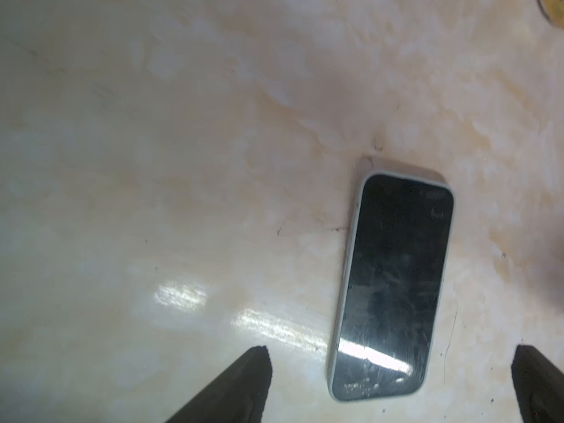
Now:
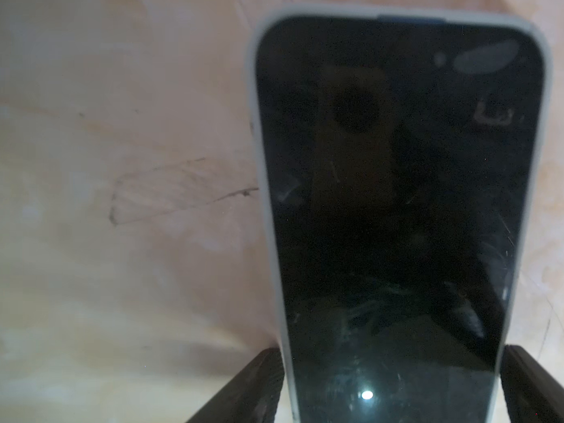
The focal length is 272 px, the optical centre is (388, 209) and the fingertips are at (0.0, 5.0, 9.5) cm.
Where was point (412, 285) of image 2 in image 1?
[401, 278]
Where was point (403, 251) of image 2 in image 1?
[400, 261]
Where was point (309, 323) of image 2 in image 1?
[357, 289]
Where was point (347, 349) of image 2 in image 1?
[368, 310]
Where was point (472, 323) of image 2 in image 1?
[424, 302]
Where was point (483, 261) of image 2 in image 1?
[430, 271]
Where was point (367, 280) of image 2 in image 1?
[384, 273]
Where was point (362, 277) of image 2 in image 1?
[382, 271]
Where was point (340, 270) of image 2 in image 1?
[374, 267]
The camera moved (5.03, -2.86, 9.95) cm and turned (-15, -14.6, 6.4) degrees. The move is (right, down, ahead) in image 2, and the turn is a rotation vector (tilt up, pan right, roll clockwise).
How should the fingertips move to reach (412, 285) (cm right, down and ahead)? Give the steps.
In image 1: (401, 278)
Lens distortion: small
Corrected for the turn = (401, 278) rotated by (15, 14.6, -6.4) degrees = (476, 201)
Disparity in y = 201 - 285 = -84 px
Pixels from centre = 201 - 209 = -8 px
Depth = (focal length * move down - pixels from centre * move ahead) / disparity = (272 * (-2.86) - (-8) * 9.95) / (-84) = (-777.92 - (-79.6)) / (-84) = -698.32 / (-84) = 8.3 cm
Right of the camera = (x - centre x) * depth / focal length = (412 - 388) * 8.3 / 272 = 0.7 cm
Down from the camera = (y - centre y) * depth / focal length = (285 - 209) * 8.3 / 272 = 2.3 cm
Offset = (right, down, depth) - fingertips = (0.7, 2.3, 8.3) - (0.0, 5.0, 9.5) = (0.7, -2.7, -1.2) cm
Between the fingers? no
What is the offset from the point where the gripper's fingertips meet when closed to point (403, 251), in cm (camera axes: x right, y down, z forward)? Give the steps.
In image 1: (400, 261)
Lens distortion: small
Corrected for the turn = (400, 261) rotated by (15, 14.6, -6.4) degrees = (473, 184)
Disparity in x = 473 - 403 = 70 px
Pixels from centre = 473 - 388 = 85 px
Depth = (focal length * move right - pixels from centre * move ahead) / disparity = (272 * 5.03 - 85 * 9.95) / 70 = (1368.16 - 845.75) / 70 = 522.41 / 70 = 7.5 cm
Right of the camera = (x - centre x) * depth / focal length = (403 - 388) * 7.5 / 272 = 0.4 cm
Down from the camera = (y - centre y) * depth / focal length = (251 - 209) * 7.5 / 272 = 1.2 cm
Offset = (right, down, depth) - fingertips = (0.4, 1.2, 7.5) - (0.0, 5.0, 9.5) = (0.4, -3.8, -2.0) cm
Between the fingers? no
